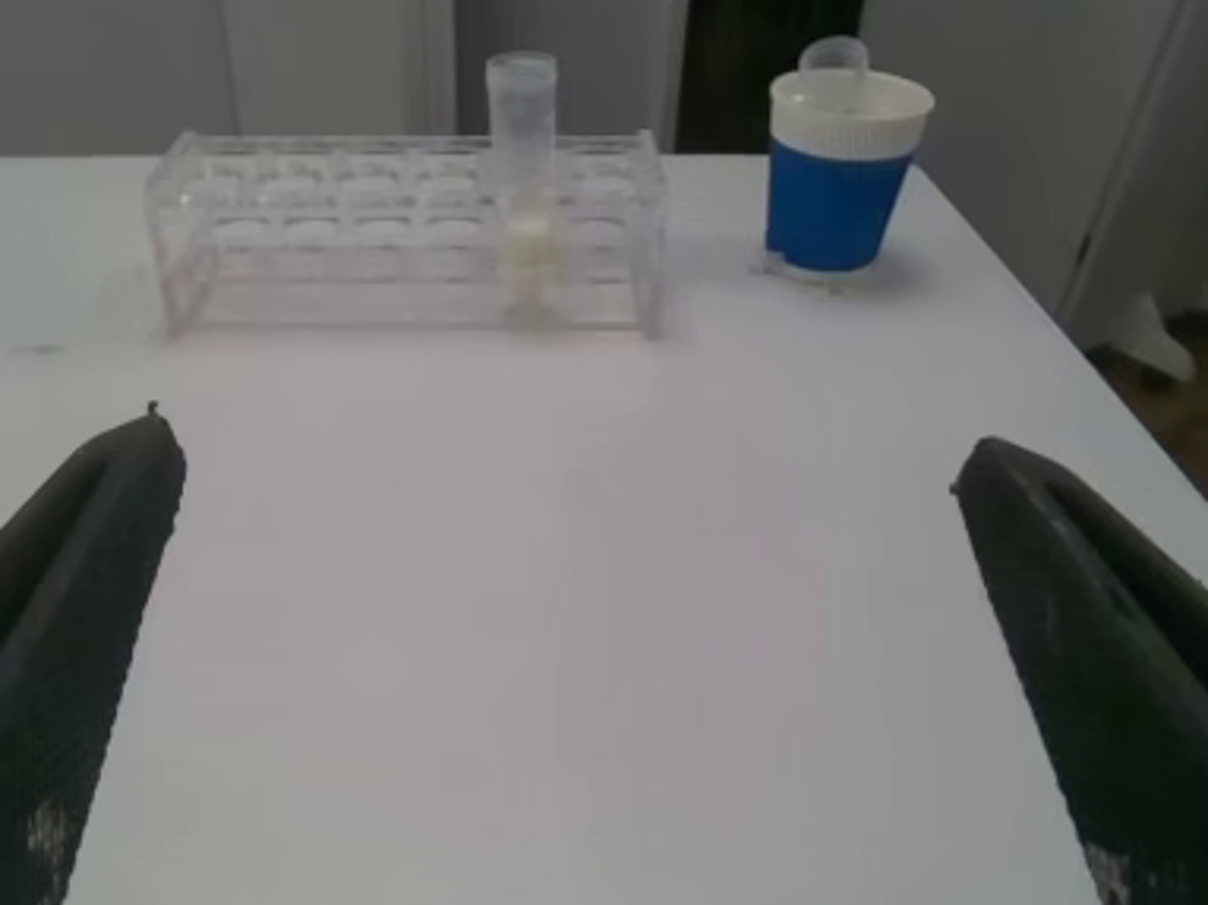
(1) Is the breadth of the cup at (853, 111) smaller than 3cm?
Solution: Nope
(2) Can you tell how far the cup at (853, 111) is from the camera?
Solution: 49.8cm
